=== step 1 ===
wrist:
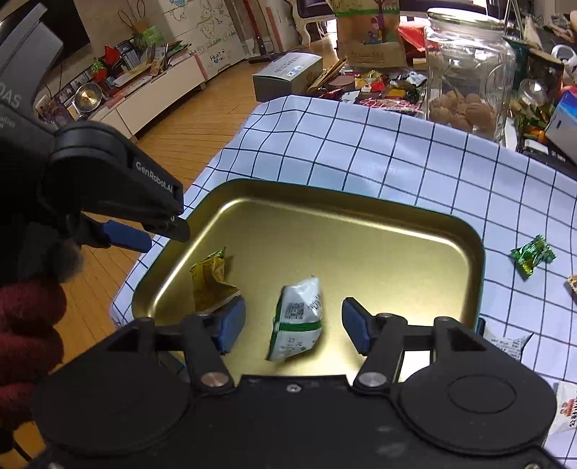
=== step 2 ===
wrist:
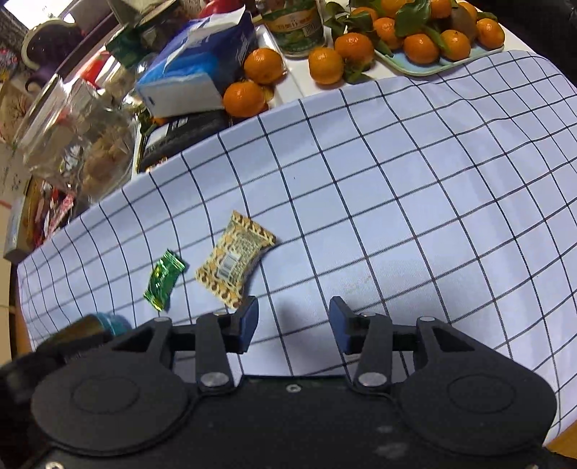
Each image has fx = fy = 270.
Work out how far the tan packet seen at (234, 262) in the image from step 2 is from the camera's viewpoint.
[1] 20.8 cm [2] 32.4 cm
1
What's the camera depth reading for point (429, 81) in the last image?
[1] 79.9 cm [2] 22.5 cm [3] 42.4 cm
2
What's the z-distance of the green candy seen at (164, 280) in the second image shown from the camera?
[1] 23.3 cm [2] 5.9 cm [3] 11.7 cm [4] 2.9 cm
1
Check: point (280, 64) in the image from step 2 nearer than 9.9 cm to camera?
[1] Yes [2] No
2
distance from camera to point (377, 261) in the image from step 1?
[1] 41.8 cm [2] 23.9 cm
2
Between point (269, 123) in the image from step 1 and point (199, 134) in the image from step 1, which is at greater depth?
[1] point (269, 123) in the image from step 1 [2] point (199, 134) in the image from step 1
2
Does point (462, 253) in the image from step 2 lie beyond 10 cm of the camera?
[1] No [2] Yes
2
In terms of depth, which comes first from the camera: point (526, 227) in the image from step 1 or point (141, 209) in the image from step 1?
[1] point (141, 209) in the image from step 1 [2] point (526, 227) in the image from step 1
1
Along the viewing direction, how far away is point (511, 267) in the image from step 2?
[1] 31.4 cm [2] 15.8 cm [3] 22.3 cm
2
